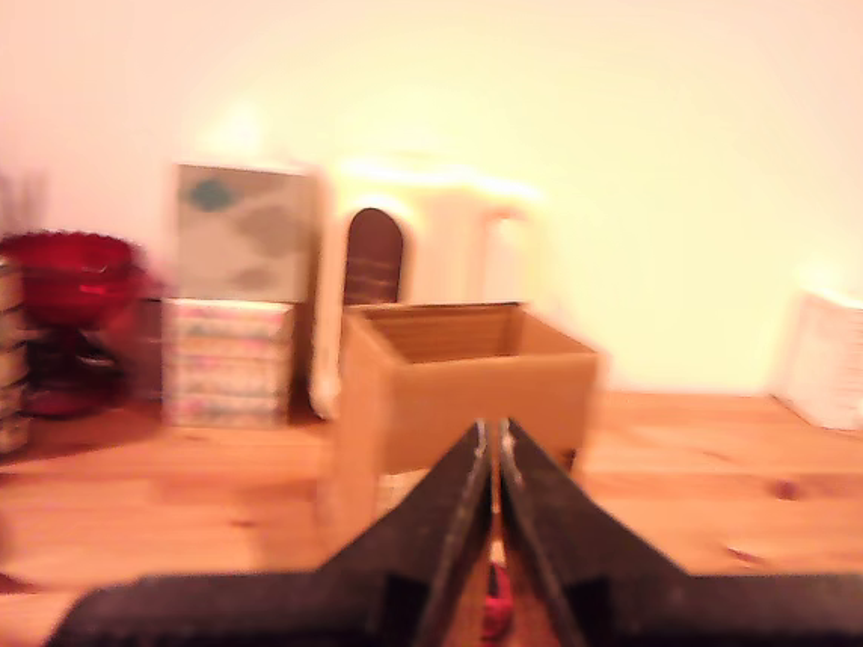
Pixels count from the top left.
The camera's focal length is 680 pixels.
Since the cardboard box at (x=245, y=220) won't move, the brown cardboard dice tower at (x=426, y=368) must go to the left in the image to meet it.
the on-screen vertical direction for getting the cardboard box at (x=245, y=220) to the brown cardboard dice tower at (x=426, y=368) is down
the depth move for the brown cardboard dice tower at (x=426, y=368) to reach the cardboard box at (x=245, y=220), relative to the camera, is farther
